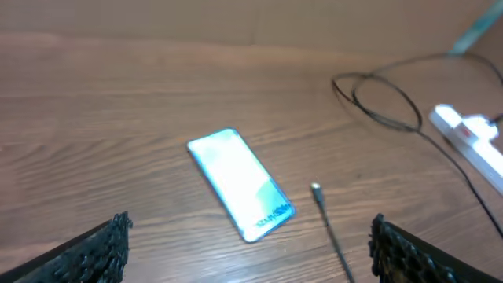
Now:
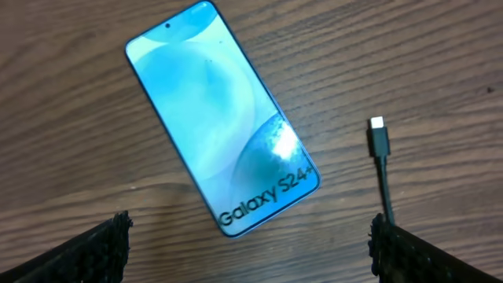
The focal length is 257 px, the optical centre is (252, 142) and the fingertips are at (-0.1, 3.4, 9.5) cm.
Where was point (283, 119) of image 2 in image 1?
[272, 182]
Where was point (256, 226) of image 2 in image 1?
[264, 235]
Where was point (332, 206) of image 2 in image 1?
[302, 226]
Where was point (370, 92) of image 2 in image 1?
[308, 174]
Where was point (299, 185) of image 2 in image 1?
[285, 213]
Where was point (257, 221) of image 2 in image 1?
[264, 232]
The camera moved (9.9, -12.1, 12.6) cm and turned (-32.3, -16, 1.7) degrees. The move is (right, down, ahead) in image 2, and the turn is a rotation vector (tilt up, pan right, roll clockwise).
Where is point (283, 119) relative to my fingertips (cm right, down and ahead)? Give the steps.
Same point in image 1: (272, 182)
Lens distortion: small
Corrected for the turn = (272, 182) rotated by (32.3, 16, -1.7) degrees = (354, 25)
Parallax in y = 25 - 119 = -94 px
Pixels from centre = 25 - 142 = -117 px
Depth = (focal length * move down - pixels from centre * move ahead) / parallax = (257 * (-12.1) - (-117) * 12.6) / (-94) = (-3109.7 - (-1474.2)) / (-94) = -1635.5 / (-94) = 17.4 cm
Right of the camera = (x - centre x) * depth / focal length = (283 - 252) * 17.4 / 257 = 2.1 cm
Down from the camera = (y - centre y) * depth / focal length = (119 - 142) * 17.4 / 257 = -1.6 cm
From the fingertips = (right, down, depth) - fingertips = (2.1, -1.6, 17.4) - (-0.1, 3.4, 9.5) = (2.2, -5.0, 7.9) cm
If I closed now, would that point be between the fingertips? no
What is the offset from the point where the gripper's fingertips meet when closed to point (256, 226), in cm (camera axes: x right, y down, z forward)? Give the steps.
Same point in image 1: (264, 235)
Lens distortion: small
Corrected for the turn = (264, 235) rotated by (32.3, 16, -1.7) degrees = (340, 84)
Parallax in y = 84 - 226 = -142 px
Pixels from centre = 84 - 142 = -58 px
Depth = (focal length * move down - pixels from centre * move ahead) / parallax = (257 * (-12.1) - (-58) * 12.6) / (-142) = (-3109.7 - (-730.8)) / (-142) = -2378.9 / (-142) = 16.8 cm
Right of the camera = (x - centre x) * depth / focal length = (256 - 252) * 16.8 / 257 = 0.3 cm
Down from the camera = (y - centre y) * depth / focal length = (226 - 142) * 16.8 / 257 = 5.5 cm
From the fingertips = (right, down, depth) - fingertips = (0.3, 5.5, 16.8) - (-0.1, 3.4, 9.5) = (0.4, 2.1, 7.3) cm
If I closed now, would that point be between the fingertips? no
